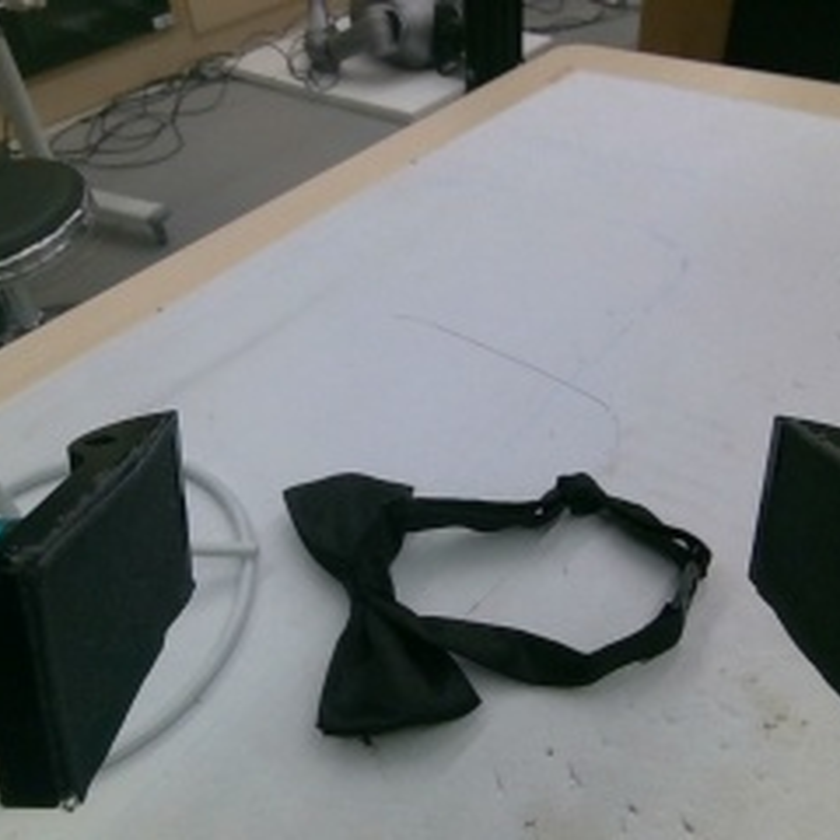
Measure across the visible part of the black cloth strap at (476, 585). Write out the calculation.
Real size: about 11.4 cm
Endpoints: (351, 605), (707, 550)
Size in the image = sqrt((707 - 351)^2 + (605 - 550)^2) = 360 px
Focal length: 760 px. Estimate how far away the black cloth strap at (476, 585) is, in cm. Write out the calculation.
Distance from the camera = focal length * real size / size in the image = 760 * 11.4 / 360 = 24.1 cm
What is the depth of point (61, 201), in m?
1.034
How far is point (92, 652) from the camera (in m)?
0.073
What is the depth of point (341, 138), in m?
2.148
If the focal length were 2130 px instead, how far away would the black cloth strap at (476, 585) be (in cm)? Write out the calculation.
Distance from the camera = focal length * real size / size in the image = 2130 * 11.4 / 360 = 67.5 cm
